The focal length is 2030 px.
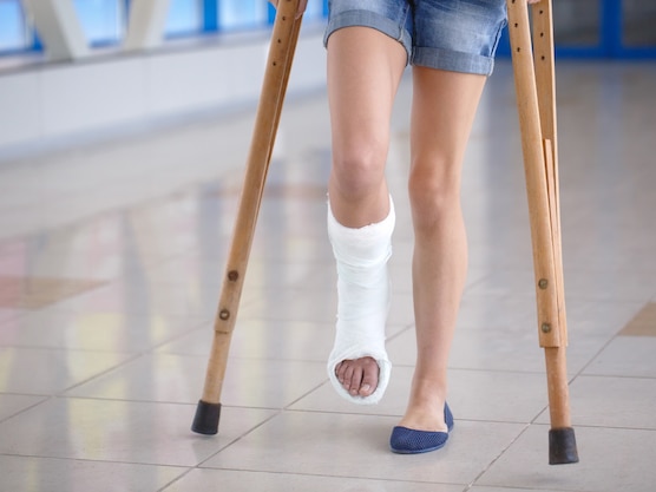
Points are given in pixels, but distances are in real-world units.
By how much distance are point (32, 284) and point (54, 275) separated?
1.02 feet

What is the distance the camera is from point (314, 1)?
33.5 metres

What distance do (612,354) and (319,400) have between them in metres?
1.17

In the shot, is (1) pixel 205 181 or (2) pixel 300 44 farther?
(2) pixel 300 44

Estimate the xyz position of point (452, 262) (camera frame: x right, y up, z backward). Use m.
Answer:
(0.31, -0.04, -5.08)

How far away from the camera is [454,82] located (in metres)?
4.83

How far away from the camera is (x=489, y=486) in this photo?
451 cm

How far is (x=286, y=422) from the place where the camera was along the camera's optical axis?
17.5 feet

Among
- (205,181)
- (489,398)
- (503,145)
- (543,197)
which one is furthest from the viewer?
(503,145)

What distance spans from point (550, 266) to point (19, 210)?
7.19 m

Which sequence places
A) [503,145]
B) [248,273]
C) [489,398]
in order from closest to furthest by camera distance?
[489,398] < [248,273] < [503,145]

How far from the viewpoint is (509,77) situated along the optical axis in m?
26.3

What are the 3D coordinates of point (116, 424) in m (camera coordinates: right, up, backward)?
(-0.55, -0.47, -5.33)

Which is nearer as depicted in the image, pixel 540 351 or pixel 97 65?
pixel 540 351

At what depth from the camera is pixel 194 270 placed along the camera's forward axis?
8.69 metres

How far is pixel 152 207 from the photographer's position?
37.7 feet

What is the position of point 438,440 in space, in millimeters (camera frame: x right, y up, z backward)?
(269, -475, -4957)

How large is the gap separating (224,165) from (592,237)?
5190 millimetres

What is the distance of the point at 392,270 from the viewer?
28.3ft

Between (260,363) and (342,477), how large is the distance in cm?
168

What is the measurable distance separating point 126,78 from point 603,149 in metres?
5.00

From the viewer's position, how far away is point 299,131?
1763 centimetres

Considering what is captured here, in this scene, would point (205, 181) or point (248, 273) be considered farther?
point (205, 181)
